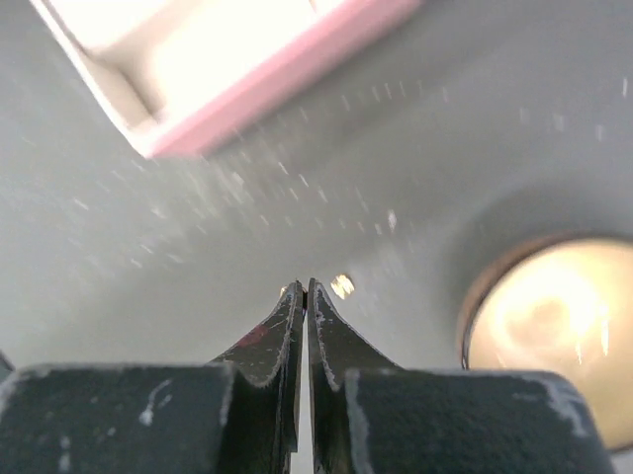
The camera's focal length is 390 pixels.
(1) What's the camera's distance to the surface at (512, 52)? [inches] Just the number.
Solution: 9.5
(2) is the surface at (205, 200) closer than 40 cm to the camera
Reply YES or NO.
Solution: YES
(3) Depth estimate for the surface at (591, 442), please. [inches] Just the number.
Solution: 1.2
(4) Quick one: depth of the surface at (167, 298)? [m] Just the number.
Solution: 0.287
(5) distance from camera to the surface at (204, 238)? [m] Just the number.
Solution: 0.277
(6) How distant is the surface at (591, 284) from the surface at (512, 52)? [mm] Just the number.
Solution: 152
